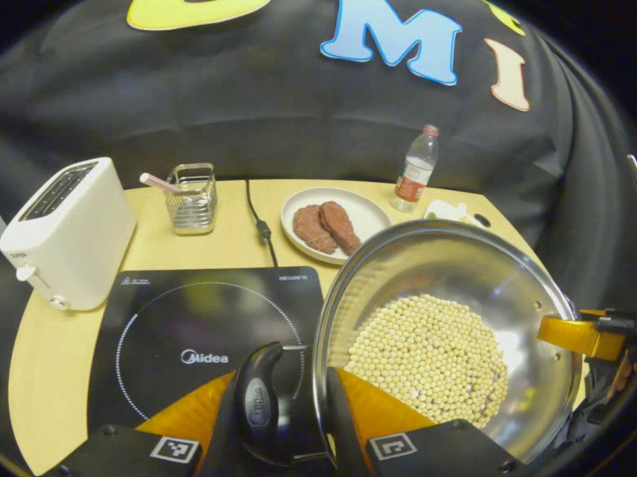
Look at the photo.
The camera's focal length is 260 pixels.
Between the point at (432, 396) and the point at (389, 197), the one that comes first in depth is the point at (432, 396).
Taking depth into account, the point at (461, 213) and the point at (432, 396) are 55 cm apart.
From the lens, the point at (64, 297) is about 22 cm away.
